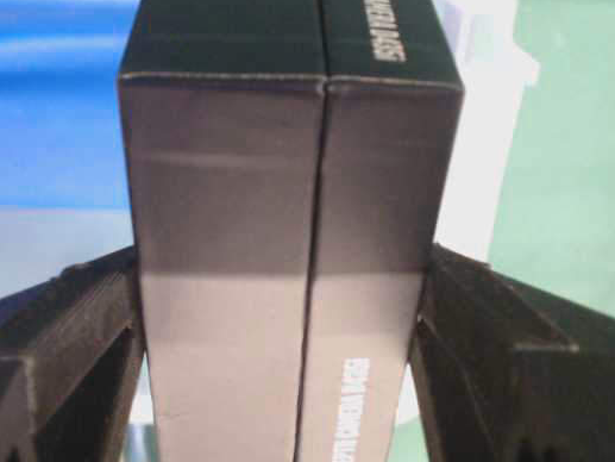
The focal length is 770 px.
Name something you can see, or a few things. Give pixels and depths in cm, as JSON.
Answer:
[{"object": "box", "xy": [284, 176], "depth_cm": 11.9}]

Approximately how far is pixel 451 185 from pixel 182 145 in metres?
0.143

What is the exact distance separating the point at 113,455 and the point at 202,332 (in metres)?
0.027

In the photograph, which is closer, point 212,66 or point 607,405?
point 607,405

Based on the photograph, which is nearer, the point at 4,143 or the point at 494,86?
the point at 494,86

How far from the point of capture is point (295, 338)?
0.144 metres

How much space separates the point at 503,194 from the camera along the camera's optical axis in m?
0.436

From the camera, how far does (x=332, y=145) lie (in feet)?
0.379

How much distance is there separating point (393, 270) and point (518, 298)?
2.6cm

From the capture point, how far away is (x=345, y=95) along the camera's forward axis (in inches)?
4.34

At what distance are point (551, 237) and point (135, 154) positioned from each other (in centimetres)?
37.7

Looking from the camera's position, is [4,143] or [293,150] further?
[4,143]

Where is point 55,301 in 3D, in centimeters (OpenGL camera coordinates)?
(-3.7, -1.0, -11.1)

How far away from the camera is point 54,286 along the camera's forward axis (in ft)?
0.391

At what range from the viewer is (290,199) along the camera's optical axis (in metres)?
0.122

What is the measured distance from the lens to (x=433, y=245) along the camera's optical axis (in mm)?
144

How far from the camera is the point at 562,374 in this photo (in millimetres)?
90

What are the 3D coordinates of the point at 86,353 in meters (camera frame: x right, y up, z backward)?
(-0.031, -0.017, -0.109)
